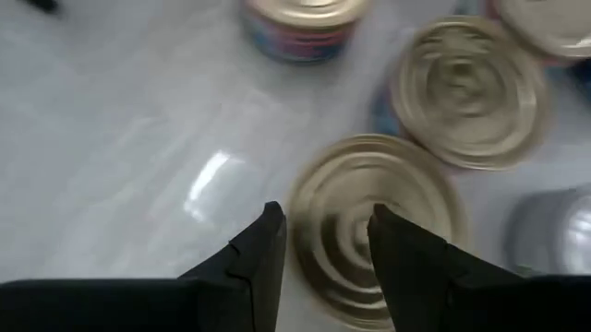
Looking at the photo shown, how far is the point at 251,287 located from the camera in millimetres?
59

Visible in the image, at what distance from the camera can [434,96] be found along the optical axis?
157mm

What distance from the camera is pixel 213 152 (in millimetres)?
180

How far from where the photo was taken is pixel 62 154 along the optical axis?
0.167 m

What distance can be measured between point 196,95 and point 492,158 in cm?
17.3

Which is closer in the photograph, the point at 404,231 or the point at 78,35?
the point at 404,231

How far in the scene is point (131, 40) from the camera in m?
0.187

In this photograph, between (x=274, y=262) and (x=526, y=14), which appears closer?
(x=274, y=262)

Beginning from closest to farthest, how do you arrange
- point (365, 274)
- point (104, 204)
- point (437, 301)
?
point (437, 301) < point (365, 274) < point (104, 204)

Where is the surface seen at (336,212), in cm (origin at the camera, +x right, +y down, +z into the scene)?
(1.7, 2.0, 13.6)

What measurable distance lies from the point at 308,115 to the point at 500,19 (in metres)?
0.127

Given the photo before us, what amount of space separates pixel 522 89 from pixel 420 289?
15.8 centimetres

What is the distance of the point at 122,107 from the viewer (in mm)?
177

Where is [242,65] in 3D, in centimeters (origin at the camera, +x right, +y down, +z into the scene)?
(-3.6, -6.7, 19.3)

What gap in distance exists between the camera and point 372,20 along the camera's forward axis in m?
0.214

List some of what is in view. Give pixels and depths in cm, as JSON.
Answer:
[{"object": "gold-lidded tin", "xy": [343, 201], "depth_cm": 13.7}]

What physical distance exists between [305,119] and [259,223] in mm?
115

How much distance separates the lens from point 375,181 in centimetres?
14.0
